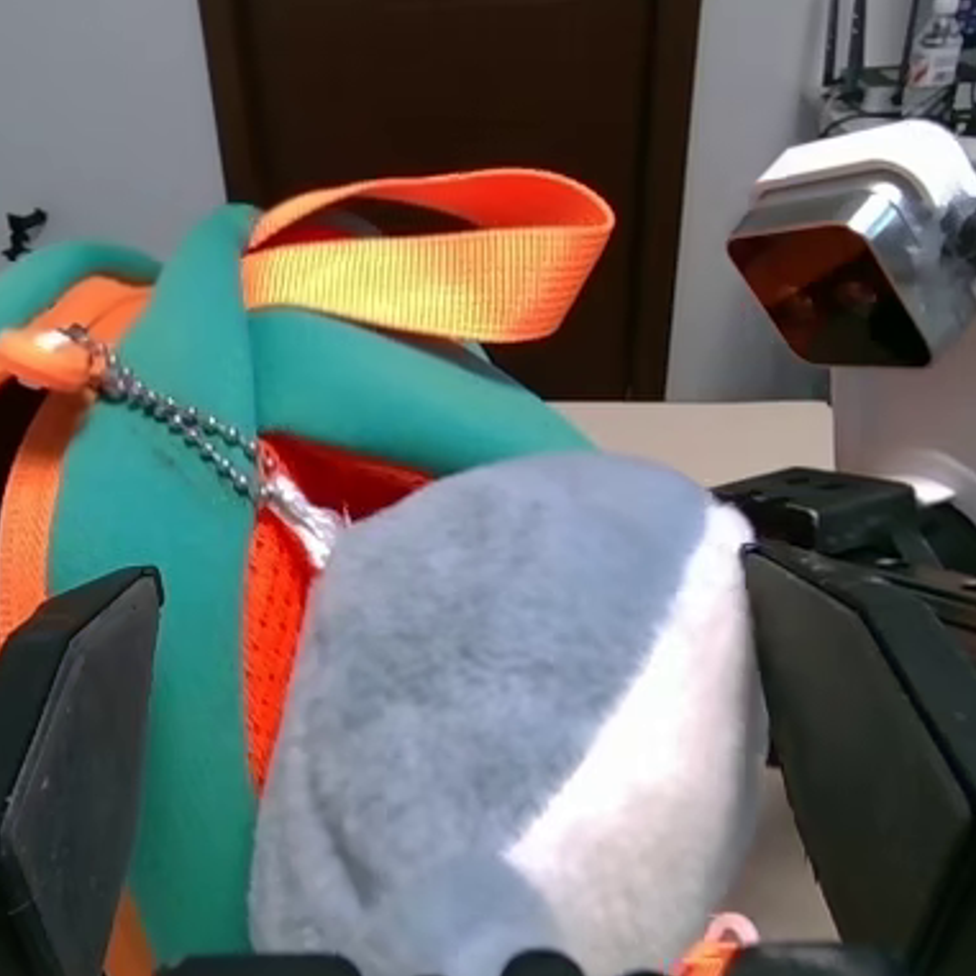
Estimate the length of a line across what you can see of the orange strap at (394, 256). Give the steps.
Actual span ≈ 6.7 cm
Edges: (247, 256), (598, 256)
Span in the image = 598 − 247 = 351 px
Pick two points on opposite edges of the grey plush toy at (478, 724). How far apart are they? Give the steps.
Actual span ≈ 5.6 cm
Edges: (291, 695), (761, 768)
Span in the image = √((761 − 291)² + (768 − 695)²) = 476 px
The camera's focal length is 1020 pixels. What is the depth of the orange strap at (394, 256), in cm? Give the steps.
Depth = focal length × actual span ÷ span in the image = 1020 × 6.7 ÷ 351 = 19.5 cm
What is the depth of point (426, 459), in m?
0.172
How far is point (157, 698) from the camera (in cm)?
15.0
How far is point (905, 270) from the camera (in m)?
0.205
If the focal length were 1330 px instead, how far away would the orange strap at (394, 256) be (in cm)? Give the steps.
Depth = focal length × actual span ÷ span in the image = 1330 × 6.7 ÷ 351 = 25.4 cm
